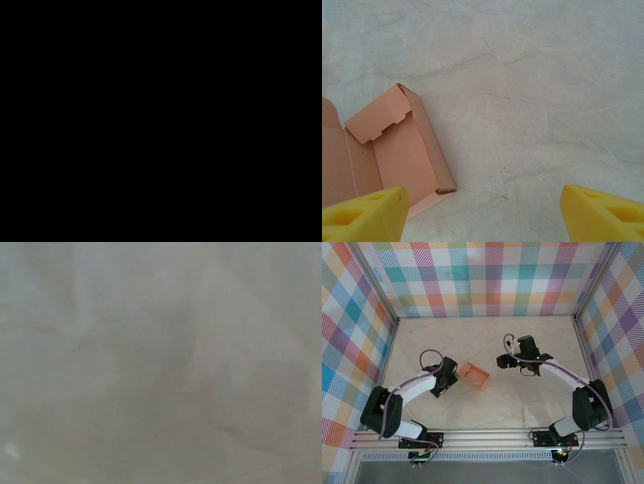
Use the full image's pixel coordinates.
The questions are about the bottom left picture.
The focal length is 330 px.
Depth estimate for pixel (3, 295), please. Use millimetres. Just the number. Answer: 111
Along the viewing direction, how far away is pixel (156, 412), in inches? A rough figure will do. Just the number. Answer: 5
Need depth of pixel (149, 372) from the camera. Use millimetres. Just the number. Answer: 114
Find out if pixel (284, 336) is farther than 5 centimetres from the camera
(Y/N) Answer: Y
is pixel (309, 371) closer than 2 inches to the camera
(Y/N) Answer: N
